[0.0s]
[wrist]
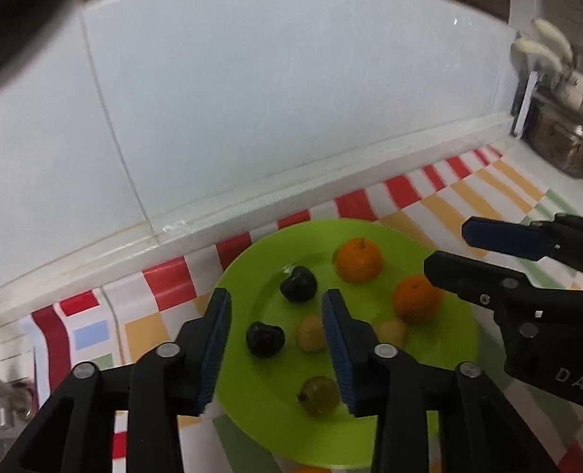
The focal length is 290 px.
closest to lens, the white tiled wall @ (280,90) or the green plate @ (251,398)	The green plate
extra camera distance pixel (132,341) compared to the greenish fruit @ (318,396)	2.0 inches
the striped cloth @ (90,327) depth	8.6 inches
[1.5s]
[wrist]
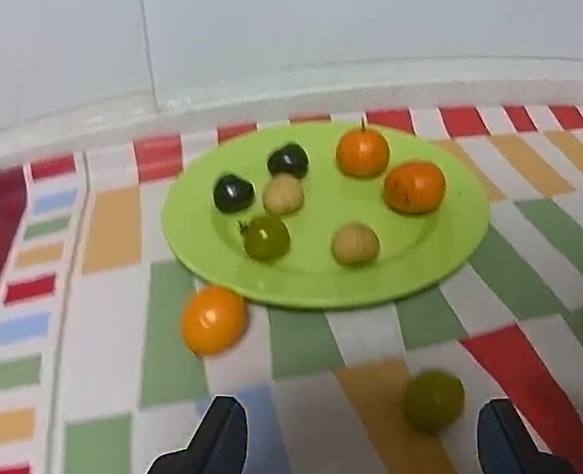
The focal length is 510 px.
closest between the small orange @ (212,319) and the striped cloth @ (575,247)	The small orange
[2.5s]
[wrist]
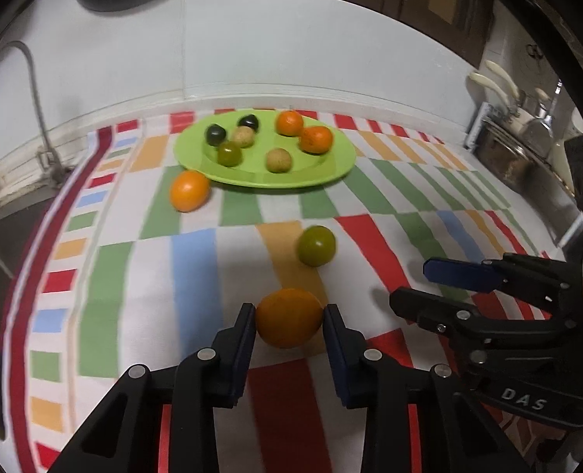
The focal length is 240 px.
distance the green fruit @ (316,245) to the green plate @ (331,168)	4.6 inches
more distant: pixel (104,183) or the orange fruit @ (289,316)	Pixel (104,183)
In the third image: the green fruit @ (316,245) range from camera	6.2 inches
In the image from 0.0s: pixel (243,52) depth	7.1 inches
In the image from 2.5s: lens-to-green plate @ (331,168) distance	9.6 inches
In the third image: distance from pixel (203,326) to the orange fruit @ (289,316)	2.3 inches
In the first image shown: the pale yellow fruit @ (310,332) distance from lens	8.0 inches
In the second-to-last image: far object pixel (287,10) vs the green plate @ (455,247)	Pixel (287,10)
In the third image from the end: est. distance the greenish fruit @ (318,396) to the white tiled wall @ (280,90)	9.0 inches
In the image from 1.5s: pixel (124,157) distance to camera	16.4 inches
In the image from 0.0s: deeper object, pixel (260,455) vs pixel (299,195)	Pixel (299,195)
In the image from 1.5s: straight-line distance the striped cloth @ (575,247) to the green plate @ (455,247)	3.9 inches
